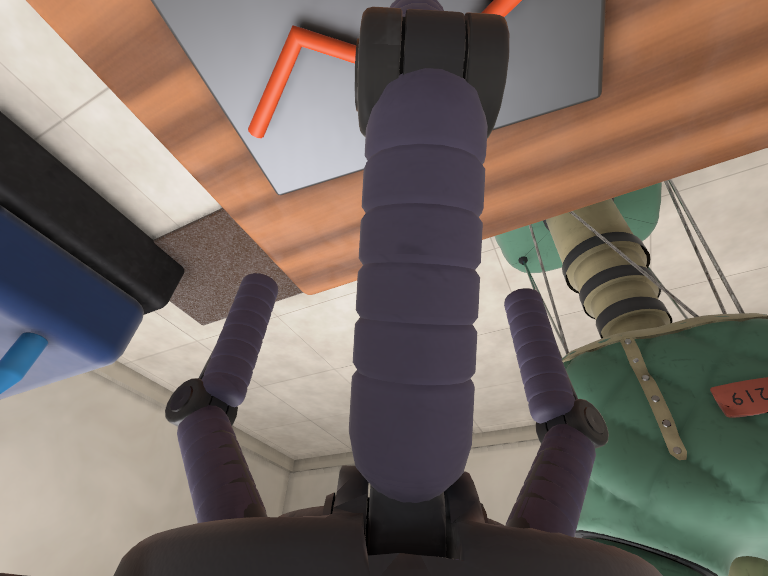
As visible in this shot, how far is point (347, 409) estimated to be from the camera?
8.084 feet

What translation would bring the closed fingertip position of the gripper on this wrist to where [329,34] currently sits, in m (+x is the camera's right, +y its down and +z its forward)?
(-0.039, -0.142, 0.118)

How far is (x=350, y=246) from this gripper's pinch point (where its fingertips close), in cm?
27.2

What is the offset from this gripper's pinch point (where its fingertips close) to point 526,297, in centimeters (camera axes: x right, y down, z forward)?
(4.8, 2.2, 1.3)

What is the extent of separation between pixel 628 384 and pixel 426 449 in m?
0.628

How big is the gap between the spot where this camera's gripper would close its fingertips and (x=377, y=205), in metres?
0.089

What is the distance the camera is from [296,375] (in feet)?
7.132

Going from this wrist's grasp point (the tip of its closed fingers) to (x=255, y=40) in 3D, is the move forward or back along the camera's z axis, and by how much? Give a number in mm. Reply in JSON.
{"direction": "forward", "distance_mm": 123}

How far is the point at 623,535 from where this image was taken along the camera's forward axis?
0.492m

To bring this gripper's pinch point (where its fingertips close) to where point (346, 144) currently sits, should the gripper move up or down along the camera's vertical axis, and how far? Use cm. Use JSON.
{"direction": "up", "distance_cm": 9.2}

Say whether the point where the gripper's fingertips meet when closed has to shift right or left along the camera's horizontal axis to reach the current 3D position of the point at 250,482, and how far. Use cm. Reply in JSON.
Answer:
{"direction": "left", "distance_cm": 3.6}

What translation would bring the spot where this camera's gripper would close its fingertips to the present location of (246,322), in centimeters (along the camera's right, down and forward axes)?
(-5.0, 3.0, 0.0)

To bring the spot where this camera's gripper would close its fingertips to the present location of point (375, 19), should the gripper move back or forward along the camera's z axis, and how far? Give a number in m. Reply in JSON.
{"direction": "back", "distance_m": 0.089}

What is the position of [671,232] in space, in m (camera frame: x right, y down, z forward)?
(0.990, -0.191, 1.348)

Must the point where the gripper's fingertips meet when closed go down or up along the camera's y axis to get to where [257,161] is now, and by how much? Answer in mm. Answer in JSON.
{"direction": "up", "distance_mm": 83}

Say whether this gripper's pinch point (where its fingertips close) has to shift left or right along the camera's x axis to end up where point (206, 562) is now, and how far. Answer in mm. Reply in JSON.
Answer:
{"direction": "left", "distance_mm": 22}

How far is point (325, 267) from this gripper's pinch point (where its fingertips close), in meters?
0.300

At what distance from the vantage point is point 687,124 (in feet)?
0.967

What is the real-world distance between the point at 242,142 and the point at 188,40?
79 millimetres

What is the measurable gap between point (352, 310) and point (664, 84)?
1514 mm
